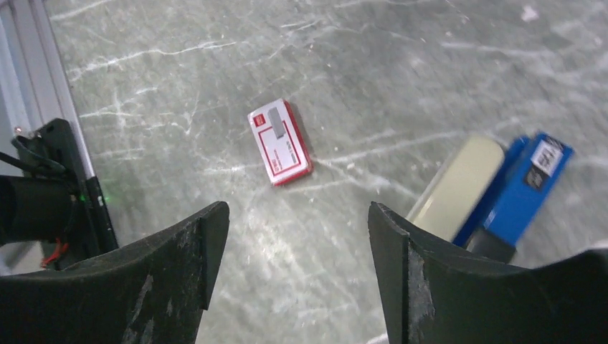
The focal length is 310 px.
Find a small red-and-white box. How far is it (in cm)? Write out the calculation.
Location: (279, 142)
Edges: (268, 103), (296, 179)
Span in pixels = sqrt((296 - 268)^2 + (179 - 103)^2) = 81 px
Actual span ≈ 7.3 cm
Distance from the camera = focal length * actual span / span in pixels = 310 * 7.3 / 81 = 27.9 cm
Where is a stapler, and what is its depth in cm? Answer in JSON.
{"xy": [528, 192], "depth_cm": 19.7}
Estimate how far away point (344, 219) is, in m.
0.266
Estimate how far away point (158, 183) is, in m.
0.316
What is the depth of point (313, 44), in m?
0.293
